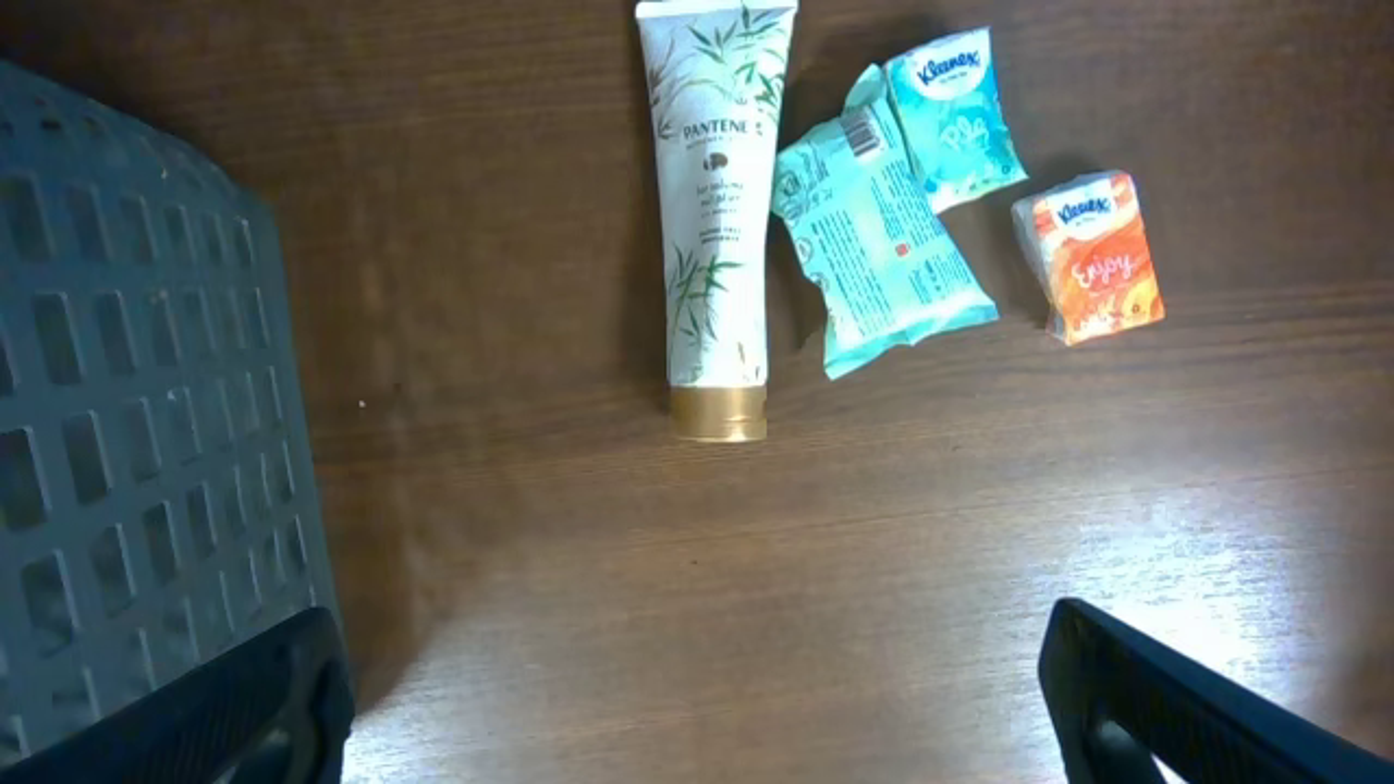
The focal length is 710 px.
Prompt: Looking at the front of a transparency of this image, is the blue Kleenex pack at <959, 120> on the right or left of the Pantene tube?
Response: Right.

Prompt: Which side of the Pantene tube, left or right, should a spoon go if it must sit between the Pantene tube and the blue Kleenex pack at <959, 120> in the picture?
Response: Right.

Prompt: If the orange pack at <1096, 258> shifted slightly left in the frame, would the horizontal distance between the orange pack at <1096, 258> and the teal packet at <883, 240> shrink?
Response: Yes.

Prompt: Looking from the bottom of the picture upward, is the orange pack at <1096, 258> seen earlier than the blue Kleenex pack at <959, 120>?
Response: Yes.

Prompt: To bring the teal packet at <883, 240> into the middle of the view after focusing on the orange pack at <1096, 258>, should I tell the operator to pan right or left?
Response: Left.

